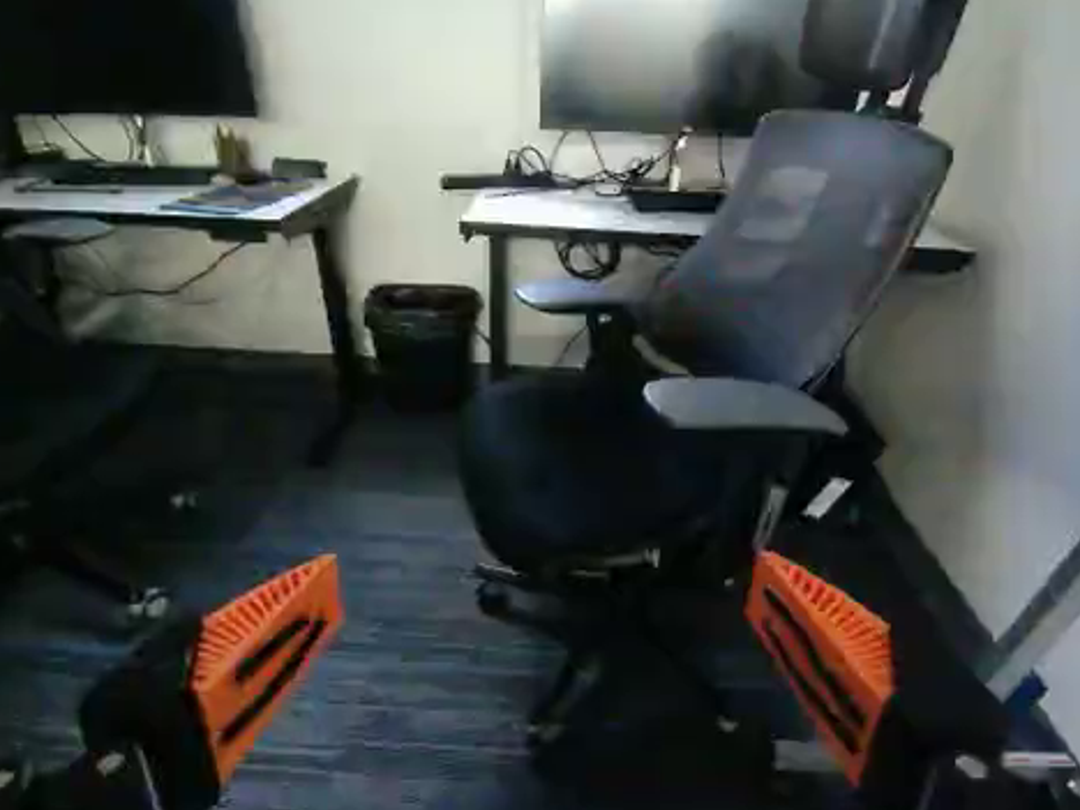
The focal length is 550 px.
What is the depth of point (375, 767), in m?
1.007
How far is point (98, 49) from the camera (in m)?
1.447
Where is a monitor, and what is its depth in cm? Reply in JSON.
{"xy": [47, 35], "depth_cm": 141.3}
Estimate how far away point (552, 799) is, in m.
0.974
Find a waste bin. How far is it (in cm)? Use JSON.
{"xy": [423, 324], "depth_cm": 179.9}
